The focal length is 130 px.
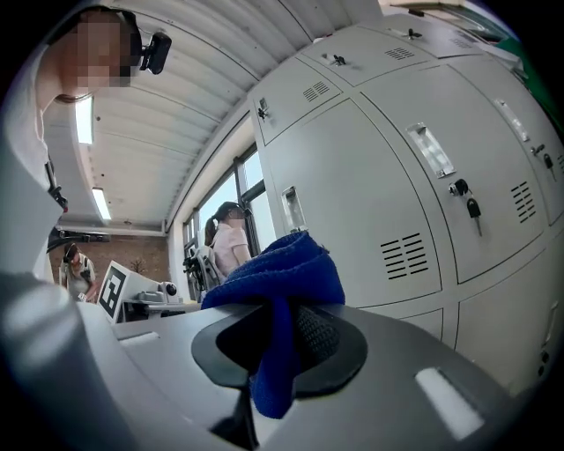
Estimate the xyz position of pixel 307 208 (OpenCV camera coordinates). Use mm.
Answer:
(54, -39, 272)

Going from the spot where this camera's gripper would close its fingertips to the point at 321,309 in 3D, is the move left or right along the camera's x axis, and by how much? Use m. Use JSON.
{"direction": "right", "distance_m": 0.032}

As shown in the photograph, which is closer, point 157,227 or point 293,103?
point 293,103

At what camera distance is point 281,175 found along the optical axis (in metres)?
0.32

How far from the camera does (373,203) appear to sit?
0.643 ft

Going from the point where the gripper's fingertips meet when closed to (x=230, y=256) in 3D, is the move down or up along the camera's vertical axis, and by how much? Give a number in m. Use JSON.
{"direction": "down", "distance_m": 0.122}

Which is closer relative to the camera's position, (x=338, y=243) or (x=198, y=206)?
(x=338, y=243)

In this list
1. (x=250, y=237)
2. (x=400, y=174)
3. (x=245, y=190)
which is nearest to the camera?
(x=400, y=174)

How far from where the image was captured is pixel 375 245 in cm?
19.0

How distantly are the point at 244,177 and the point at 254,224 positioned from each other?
28.17 inches

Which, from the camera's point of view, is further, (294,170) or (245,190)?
(245,190)

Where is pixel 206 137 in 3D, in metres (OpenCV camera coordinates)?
(-1.085, -1.304, 1.580)

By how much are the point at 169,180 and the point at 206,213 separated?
1.00 m

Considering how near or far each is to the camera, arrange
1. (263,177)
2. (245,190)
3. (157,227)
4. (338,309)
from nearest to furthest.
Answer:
(338,309) < (263,177) < (245,190) < (157,227)

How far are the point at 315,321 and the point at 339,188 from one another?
0.747ft

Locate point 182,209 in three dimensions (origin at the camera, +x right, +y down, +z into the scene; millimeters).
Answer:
(-2276, -419, 2671)

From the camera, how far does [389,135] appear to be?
17.3 centimetres

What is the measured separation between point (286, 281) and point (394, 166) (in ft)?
0.82

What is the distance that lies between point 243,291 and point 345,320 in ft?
0.22

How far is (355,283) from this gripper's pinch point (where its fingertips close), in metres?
0.17

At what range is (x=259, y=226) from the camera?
143.1 centimetres

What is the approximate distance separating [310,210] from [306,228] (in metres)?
0.04

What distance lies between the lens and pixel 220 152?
1.62m

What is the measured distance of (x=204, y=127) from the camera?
1.41 metres

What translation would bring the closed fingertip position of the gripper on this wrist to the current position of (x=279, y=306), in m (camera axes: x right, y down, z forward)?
(0.006, 0.004, -0.018)

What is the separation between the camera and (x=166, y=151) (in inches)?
58.30

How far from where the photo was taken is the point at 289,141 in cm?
31.2
